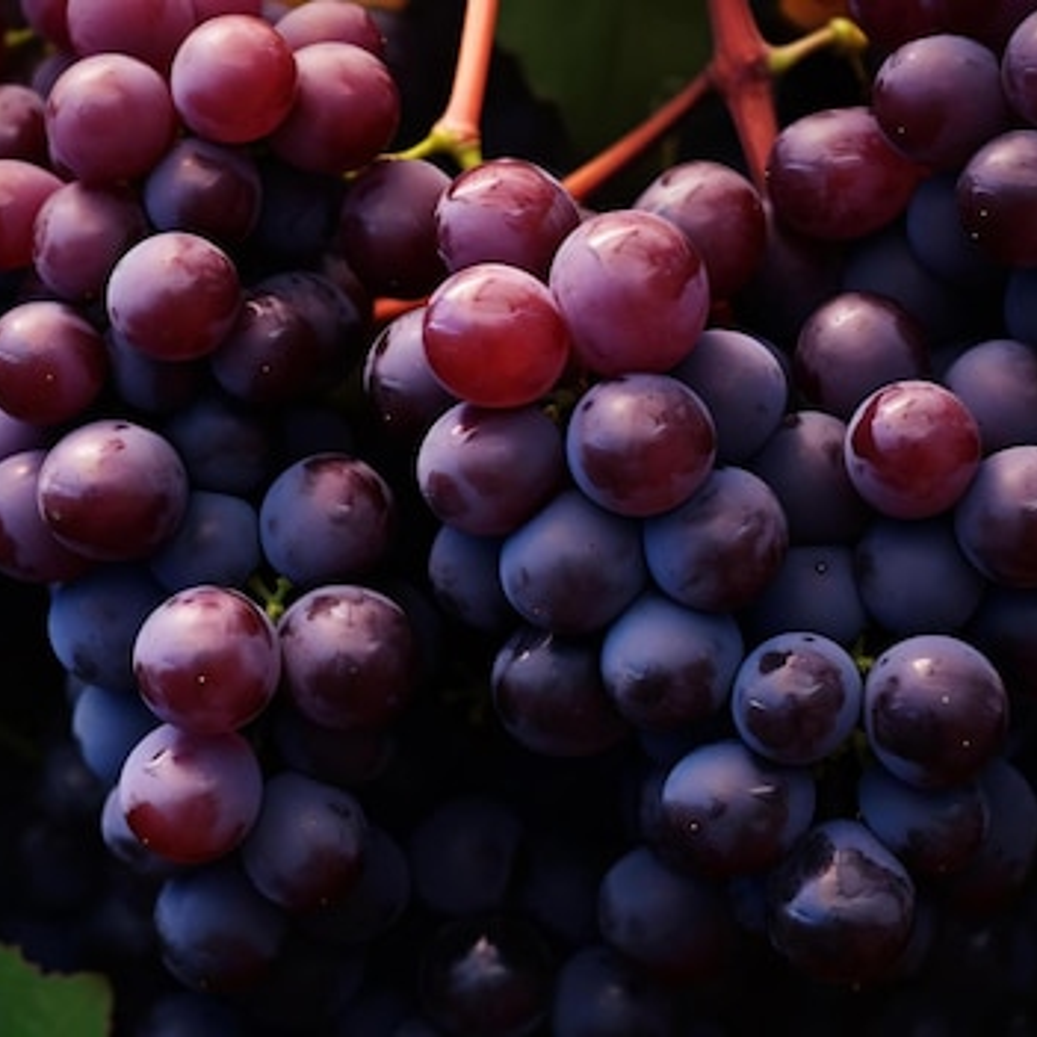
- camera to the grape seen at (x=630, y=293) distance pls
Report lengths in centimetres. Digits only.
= 36.5
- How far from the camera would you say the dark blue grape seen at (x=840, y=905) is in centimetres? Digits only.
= 37.0
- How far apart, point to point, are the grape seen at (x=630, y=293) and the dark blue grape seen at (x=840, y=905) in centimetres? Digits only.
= 7.4
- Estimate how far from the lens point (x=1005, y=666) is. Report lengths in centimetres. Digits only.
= 37.9
